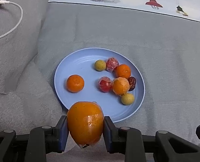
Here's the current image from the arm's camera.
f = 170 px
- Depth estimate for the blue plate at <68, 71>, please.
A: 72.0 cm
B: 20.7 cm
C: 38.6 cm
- C
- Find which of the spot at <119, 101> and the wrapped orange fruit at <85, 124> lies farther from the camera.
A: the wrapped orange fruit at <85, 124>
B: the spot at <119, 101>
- B
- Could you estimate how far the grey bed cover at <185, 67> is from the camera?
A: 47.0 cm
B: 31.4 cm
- A
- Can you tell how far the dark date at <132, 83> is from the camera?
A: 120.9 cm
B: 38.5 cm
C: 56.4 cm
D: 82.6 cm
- B
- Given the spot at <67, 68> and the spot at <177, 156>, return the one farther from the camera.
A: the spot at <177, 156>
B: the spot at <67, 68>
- B
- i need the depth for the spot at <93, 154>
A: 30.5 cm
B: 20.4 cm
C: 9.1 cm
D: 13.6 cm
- A
